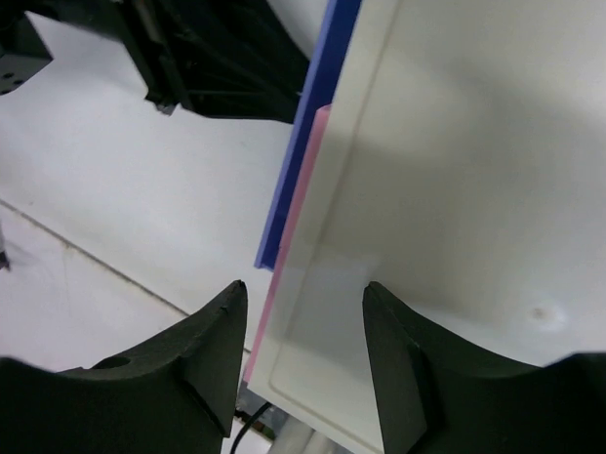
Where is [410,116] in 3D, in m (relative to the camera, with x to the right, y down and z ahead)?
(0.033, -0.034, 0.117)

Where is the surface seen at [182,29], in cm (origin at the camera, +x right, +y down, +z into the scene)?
(-6.1, -10.0, 19.6)

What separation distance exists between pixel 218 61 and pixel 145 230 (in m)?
0.269

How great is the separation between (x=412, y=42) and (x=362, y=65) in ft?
0.052

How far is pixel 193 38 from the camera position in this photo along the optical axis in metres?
0.198

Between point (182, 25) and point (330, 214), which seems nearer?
point (330, 214)

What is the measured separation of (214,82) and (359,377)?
7.41 inches

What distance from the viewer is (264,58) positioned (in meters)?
0.224

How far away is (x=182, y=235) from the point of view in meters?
0.410

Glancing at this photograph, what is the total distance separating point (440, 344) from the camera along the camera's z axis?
0.084 metres

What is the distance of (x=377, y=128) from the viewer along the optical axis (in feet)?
0.402

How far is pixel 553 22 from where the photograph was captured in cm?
9.4

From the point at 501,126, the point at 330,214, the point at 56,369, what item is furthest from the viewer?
the point at 56,369

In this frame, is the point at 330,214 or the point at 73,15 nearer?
the point at 330,214

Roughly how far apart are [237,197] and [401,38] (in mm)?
266

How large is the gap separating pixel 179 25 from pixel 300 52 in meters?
0.074

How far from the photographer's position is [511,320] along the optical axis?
0.423ft

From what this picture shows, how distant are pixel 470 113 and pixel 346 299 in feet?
0.271

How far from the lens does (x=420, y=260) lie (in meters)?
0.135

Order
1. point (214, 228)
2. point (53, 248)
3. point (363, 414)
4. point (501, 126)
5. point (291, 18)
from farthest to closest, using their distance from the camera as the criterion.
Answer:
point (53, 248) → point (214, 228) → point (291, 18) → point (363, 414) → point (501, 126)

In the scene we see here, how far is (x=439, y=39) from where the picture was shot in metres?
0.106

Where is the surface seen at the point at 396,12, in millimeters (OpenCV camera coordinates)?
(26, -60, 107)

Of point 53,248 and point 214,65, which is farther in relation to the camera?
point 53,248
